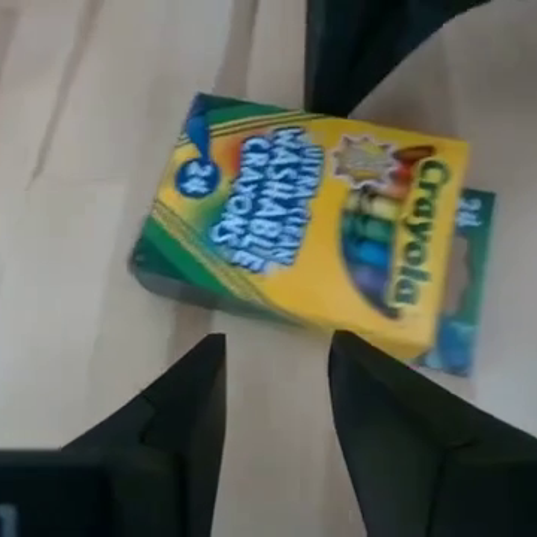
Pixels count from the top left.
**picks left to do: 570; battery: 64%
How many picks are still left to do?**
570 picks

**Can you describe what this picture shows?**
A yellow and green box of Crayola washable crayons lies on a pale wood-look surface, with dark gripper fingers at the bottom and another dark object at the top.

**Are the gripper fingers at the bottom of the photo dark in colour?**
Yes, the gripper fingers are black.

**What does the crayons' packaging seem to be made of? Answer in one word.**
Cardboard

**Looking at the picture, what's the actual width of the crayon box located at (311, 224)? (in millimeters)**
about 94 mm

